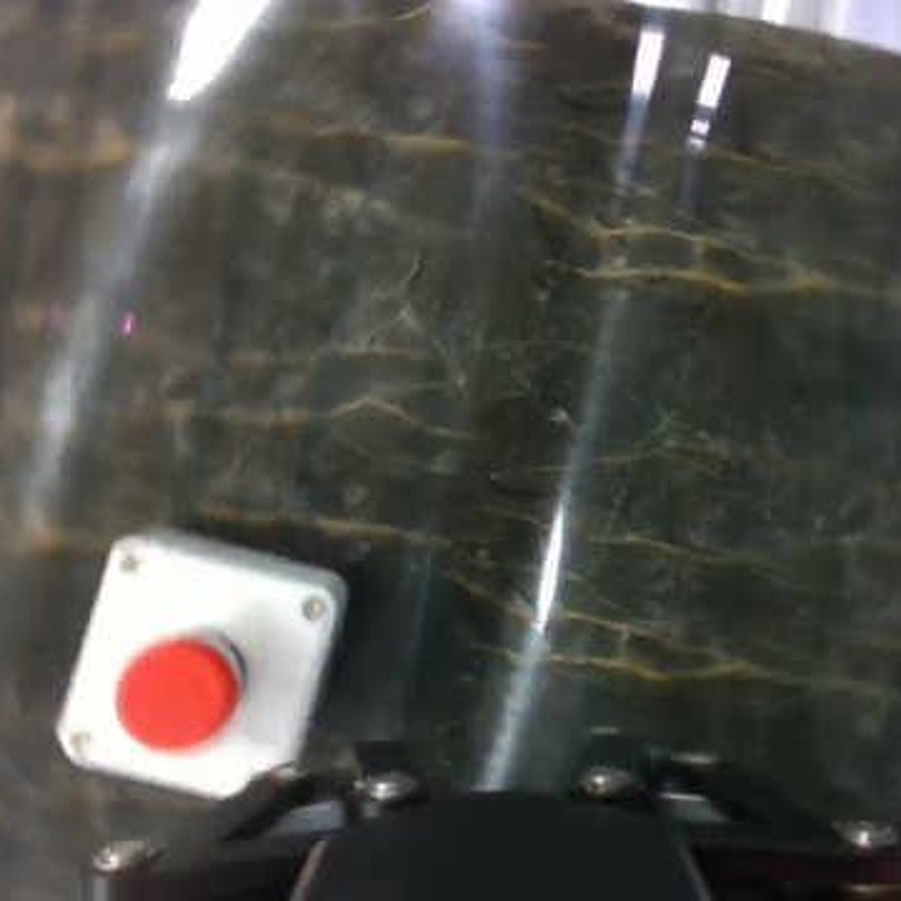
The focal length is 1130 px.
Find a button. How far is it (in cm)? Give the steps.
Pixel: (178, 679)
Edge pixels: (116, 694), (239, 694)
Size in the image = 239 − 116 = 123 px
True size ≈ 3.4 cm
Depth = focal length × true size / size in the image = 1130 × 3.4 / 123 = 31.2 cm
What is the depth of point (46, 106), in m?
0.410
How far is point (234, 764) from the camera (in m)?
0.356
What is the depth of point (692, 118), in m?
0.422
